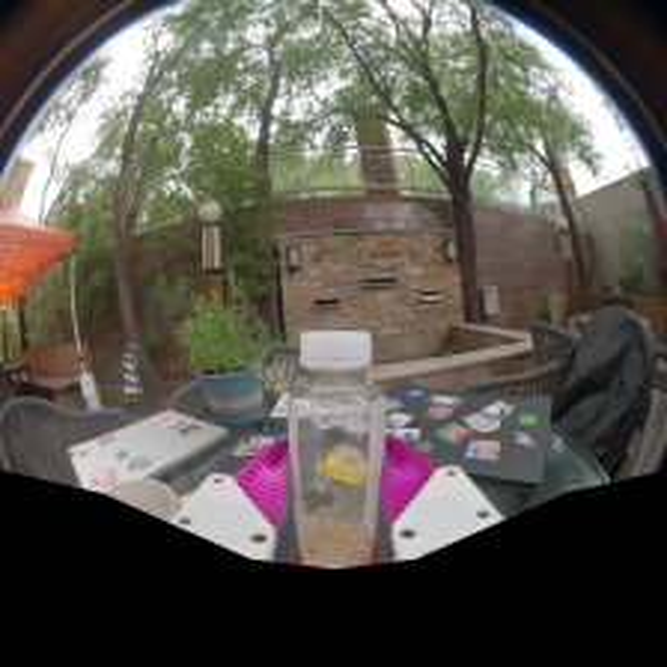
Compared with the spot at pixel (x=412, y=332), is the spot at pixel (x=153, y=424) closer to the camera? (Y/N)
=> Y
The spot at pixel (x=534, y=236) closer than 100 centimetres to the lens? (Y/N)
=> N
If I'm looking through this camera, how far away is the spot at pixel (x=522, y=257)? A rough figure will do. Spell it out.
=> Three hundred forty-eight centimetres
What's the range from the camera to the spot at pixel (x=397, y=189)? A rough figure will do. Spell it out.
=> Three hundred nineteen centimetres
